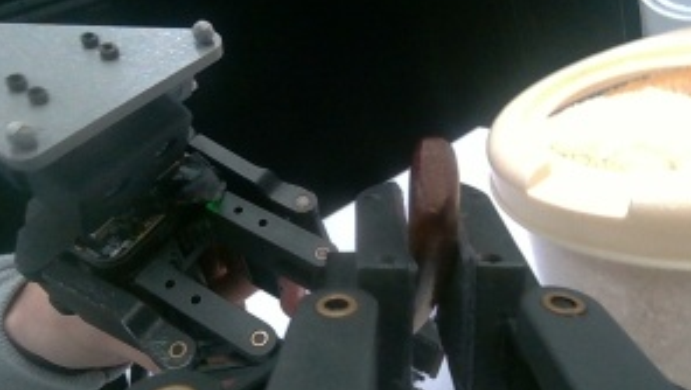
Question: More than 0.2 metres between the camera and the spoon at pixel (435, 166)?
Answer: no

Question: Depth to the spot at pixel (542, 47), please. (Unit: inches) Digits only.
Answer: 56.2

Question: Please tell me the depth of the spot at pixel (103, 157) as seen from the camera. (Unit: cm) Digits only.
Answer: 16.1

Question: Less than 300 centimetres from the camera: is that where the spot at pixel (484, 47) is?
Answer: yes

